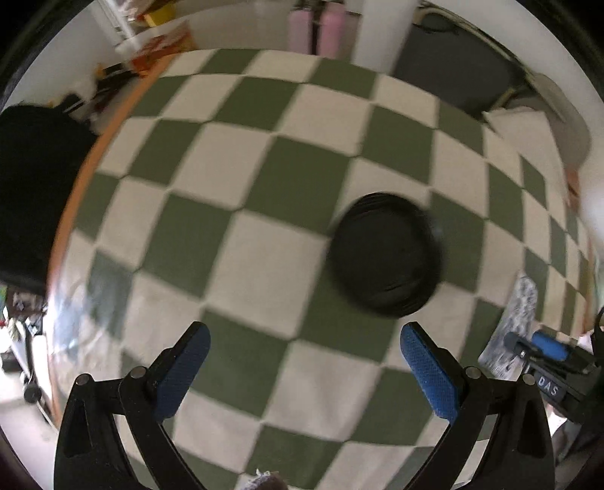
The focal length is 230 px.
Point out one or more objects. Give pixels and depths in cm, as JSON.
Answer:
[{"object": "black lid", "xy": [384, 256], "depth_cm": 17.2}]

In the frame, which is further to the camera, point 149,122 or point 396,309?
point 149,122

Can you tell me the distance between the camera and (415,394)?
6.29 inches

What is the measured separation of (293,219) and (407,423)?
211 millimetres

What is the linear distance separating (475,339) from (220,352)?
0.756 feet

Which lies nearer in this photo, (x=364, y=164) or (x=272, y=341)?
(x=272, y=341)

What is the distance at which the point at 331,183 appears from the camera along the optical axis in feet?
0.601

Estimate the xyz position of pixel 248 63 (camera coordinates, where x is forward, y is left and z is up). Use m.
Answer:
(0.205, 0.068, 0.239)

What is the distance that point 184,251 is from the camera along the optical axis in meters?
0.172

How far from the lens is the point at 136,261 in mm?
170

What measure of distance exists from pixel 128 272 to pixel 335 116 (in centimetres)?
24.6

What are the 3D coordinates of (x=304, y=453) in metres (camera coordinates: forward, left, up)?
(0.150, -0.001, -0.174)

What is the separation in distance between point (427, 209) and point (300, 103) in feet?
0.525

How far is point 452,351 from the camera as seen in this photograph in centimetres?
16.5

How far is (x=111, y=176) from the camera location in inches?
7.12

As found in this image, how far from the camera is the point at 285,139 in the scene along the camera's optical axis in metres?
0.188

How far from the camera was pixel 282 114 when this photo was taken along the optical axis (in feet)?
0.632
